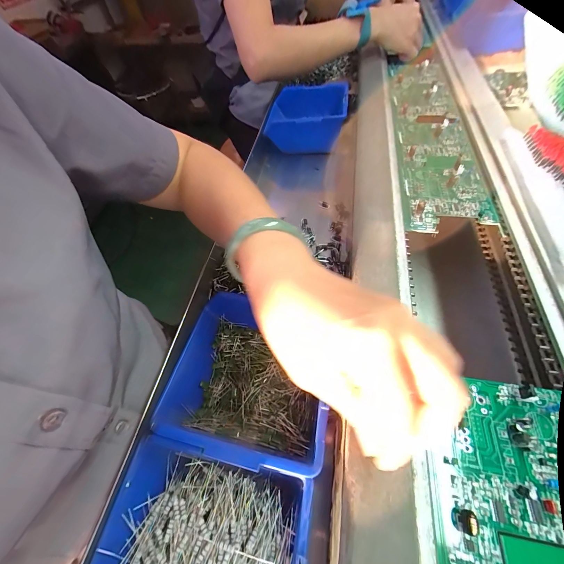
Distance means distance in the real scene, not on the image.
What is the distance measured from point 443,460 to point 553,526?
5.8cm

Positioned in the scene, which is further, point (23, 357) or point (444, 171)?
point (444, 171)

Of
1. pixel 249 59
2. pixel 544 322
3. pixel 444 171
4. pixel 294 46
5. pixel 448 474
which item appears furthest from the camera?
pixel 294 46

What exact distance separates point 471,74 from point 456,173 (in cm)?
29.1

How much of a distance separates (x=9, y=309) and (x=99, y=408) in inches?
3.07

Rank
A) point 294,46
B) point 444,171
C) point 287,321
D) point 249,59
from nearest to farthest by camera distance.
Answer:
point 287,321 < point 444,171 < point 249,59 < point 294,46

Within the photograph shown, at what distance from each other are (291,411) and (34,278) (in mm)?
200

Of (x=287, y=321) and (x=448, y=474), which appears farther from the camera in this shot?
(x=448, y=474)

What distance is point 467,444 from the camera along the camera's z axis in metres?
0.177

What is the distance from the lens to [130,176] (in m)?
0.226

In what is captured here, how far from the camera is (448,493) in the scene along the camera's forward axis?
0.536ft

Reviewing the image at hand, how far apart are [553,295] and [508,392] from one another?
0.091m

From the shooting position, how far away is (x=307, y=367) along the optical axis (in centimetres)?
14.2

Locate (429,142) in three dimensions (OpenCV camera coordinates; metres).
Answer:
(0.198, -0.188, 0.363)

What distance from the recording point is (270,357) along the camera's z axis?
0.254m

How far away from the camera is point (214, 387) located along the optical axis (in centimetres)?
24.6

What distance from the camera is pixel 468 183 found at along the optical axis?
0.315 metres

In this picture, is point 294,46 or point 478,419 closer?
point 478,419

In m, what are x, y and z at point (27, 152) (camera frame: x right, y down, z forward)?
(-0.143, -0.073, 0.152)

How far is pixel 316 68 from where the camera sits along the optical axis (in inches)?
23.22

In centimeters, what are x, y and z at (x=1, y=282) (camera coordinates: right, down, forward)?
(-14.7, 0.0, 14.1)

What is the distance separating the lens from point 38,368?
0.148m

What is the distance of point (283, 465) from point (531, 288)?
24.7 centimetres
